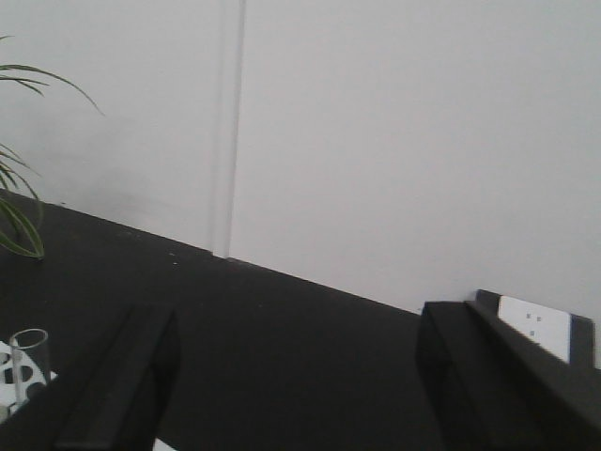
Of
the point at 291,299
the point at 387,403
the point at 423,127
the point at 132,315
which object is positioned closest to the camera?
the point at 132,315

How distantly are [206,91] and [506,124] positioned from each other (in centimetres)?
48.1

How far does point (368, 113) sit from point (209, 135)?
0.943ft

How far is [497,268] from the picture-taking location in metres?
0.670

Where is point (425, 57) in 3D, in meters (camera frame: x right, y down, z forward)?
(0.174, -0.217, 0.652)

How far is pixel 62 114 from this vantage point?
944 mm

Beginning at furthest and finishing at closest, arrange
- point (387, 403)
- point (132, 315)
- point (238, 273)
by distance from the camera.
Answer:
point (238, 273), point (387, 403), point (132, 315)

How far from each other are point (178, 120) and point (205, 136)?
60mm

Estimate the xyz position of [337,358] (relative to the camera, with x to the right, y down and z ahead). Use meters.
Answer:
(0.046, 0.184, 0.587)

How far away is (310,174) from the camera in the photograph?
0.757 m

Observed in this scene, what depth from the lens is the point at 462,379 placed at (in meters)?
0.086

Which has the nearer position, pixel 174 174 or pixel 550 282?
pixel 550 282

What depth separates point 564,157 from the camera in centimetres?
60.9

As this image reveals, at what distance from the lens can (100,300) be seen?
0.649 meters

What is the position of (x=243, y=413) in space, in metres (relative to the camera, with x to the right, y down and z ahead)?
(-0.058, 0.204, 0.472)

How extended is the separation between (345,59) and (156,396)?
2.173 ft

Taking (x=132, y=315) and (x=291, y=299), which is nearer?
(x=132, y=315)

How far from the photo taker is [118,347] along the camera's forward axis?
0.321ft

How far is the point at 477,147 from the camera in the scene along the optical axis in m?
0.648

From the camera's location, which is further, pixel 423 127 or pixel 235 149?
pixel 235 149

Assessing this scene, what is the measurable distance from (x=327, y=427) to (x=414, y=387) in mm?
137

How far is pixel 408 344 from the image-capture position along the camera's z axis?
0.644 meters

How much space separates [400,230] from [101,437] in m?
0.669
